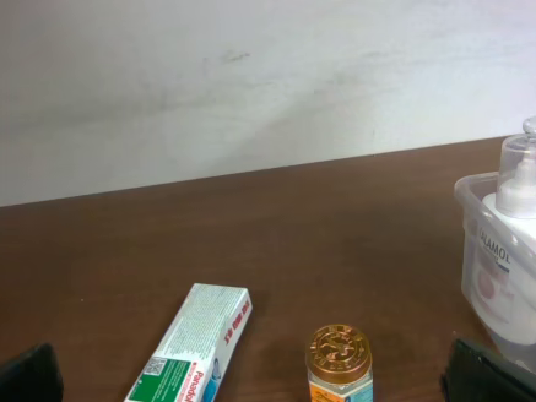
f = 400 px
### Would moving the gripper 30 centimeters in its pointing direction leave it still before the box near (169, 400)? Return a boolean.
false

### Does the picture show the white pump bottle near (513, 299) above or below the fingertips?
above

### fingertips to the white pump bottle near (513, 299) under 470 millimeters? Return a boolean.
true

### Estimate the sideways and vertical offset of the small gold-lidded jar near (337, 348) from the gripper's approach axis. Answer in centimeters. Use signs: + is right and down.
(+4.9, +10.3)

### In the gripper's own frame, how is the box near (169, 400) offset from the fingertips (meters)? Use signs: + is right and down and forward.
(-0.055, +0.140, +0.105)

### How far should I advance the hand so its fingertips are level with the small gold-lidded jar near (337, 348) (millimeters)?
112

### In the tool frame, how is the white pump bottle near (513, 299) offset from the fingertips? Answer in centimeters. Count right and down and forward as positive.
(+16.3, +8.3, +13.3)

